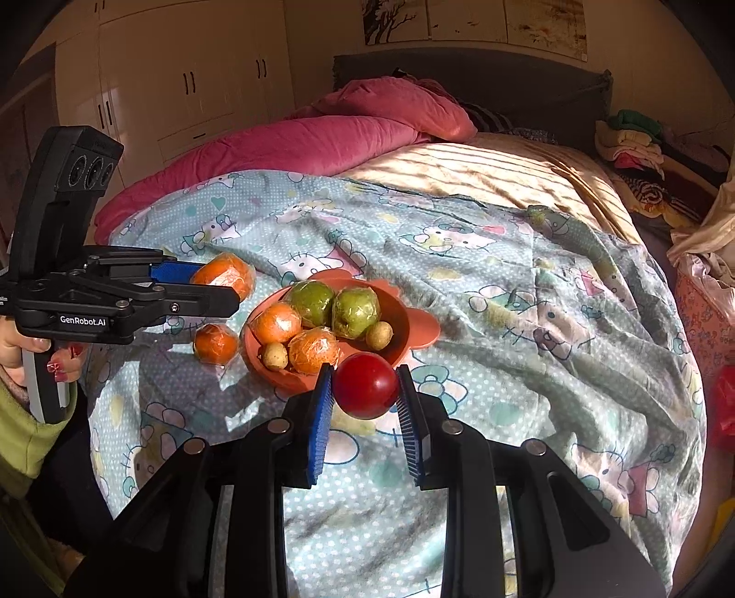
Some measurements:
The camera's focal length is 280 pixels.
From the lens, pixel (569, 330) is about 19.5cm away.
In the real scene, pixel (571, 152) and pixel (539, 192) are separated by 98.9cm, point to point.
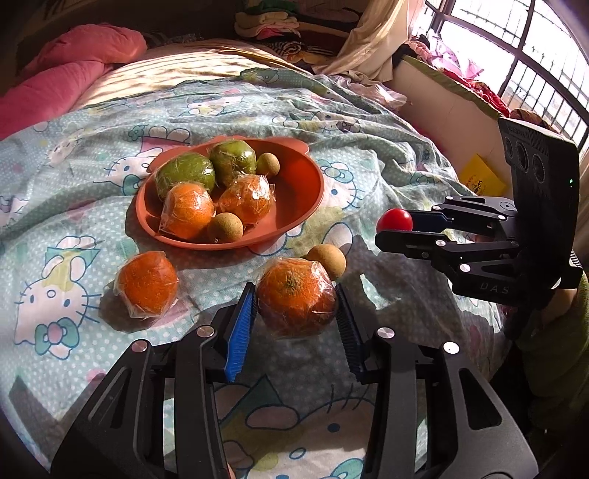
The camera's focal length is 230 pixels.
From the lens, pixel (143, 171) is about 17.8cm away.
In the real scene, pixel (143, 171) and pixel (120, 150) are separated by 5.4cm, point to point.
